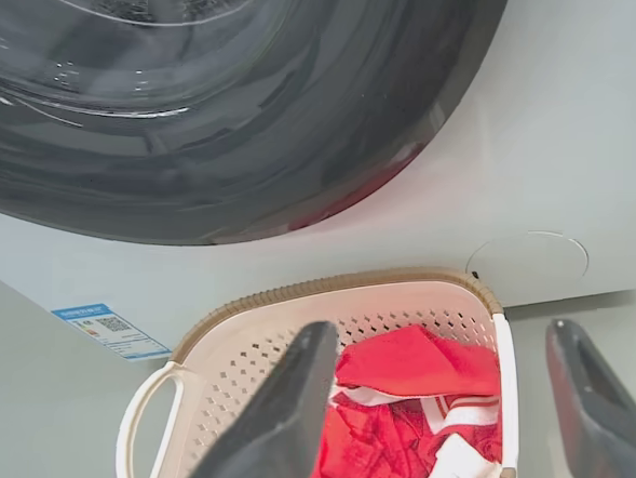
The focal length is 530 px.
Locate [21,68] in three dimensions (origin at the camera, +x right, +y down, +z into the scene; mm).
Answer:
(-192, -110, 431)

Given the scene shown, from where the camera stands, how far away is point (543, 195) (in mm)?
403

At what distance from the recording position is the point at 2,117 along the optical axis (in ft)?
1.434

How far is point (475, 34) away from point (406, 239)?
7.53 inches

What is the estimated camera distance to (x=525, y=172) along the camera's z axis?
0.392m

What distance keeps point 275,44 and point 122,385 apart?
55.1 cm

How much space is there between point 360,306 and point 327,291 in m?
0.031

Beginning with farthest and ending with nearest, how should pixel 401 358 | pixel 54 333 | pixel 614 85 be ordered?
1. pixel 54 333
2. pixel 401 358
3. pixel 614 85

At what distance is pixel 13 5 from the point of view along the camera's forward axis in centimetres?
42.4

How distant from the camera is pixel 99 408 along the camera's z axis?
74.6 cm

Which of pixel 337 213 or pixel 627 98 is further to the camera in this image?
pixel 337 213

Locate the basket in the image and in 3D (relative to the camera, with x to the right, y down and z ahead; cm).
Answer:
(243, 358), at (-6.9, 11.3, 52.3)

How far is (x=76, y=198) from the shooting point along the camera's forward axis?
454 mm

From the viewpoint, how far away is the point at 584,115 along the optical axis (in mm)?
351

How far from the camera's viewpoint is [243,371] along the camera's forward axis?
0.528 m

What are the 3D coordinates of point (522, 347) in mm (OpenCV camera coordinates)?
(204, 108, 509)

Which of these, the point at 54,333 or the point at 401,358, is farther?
the point at 54,333

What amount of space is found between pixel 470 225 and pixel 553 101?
123 mm
